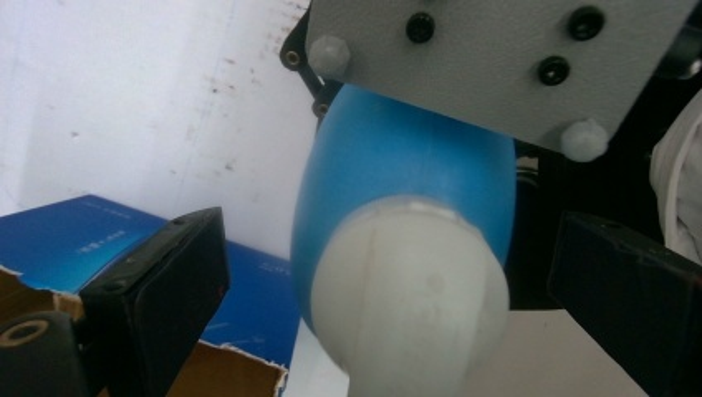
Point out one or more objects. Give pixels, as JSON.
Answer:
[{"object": "white cap", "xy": [409, 293]}]

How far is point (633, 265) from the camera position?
0.072 metres

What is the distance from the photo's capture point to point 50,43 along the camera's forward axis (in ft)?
1.115

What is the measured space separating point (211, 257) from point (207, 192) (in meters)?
0.307

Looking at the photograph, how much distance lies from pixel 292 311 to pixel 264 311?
2.5cm

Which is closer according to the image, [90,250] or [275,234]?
[90,250]

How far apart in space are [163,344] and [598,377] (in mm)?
1523

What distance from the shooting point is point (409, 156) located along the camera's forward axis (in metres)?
0.096

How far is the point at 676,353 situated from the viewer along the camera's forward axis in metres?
0.064

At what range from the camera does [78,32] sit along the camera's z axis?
0.338 metres

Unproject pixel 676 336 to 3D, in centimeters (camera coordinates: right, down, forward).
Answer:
(5.9, 2.5, 6.4)

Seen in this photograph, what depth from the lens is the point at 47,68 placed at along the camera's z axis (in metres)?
0.345

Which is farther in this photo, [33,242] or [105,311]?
[33,242]

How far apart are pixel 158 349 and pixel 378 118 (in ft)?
0.247

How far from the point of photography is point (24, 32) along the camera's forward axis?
33.7 centimetres

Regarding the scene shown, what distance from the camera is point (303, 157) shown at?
368 millimetres

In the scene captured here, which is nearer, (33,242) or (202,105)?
(33,242)

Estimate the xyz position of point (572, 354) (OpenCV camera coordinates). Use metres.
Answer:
(0.730, 0.515, 1.167)
